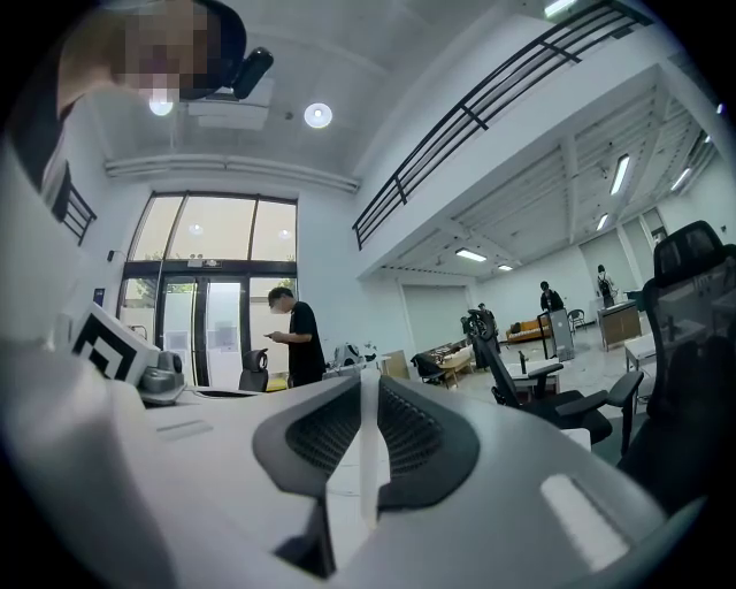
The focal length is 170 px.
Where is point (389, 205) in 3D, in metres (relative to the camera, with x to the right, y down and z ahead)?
(0.335, -1.571, 2.922)

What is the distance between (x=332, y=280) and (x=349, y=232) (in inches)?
50.21

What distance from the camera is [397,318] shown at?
389.0 centimetres

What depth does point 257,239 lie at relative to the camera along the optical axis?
3096 mm

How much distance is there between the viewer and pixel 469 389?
2708 mm

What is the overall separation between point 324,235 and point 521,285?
5858mm

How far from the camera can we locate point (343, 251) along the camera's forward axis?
12.092 ft

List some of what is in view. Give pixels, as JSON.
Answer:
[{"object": "straw", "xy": [366, 443]}]

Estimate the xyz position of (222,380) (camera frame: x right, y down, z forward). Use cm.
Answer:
(-240.8, 142.8, 213.3)

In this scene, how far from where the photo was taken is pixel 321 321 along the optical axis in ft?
9.946

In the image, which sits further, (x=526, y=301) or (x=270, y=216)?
(x=526, y=301)

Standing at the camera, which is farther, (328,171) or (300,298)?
(328,171)

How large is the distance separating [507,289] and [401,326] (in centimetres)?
397.6

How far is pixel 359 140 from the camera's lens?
3.212 metres

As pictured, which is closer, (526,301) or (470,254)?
(470,254)

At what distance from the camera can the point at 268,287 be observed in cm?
300.4

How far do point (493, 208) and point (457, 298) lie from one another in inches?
144.56

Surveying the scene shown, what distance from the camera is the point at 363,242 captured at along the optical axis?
3.696m
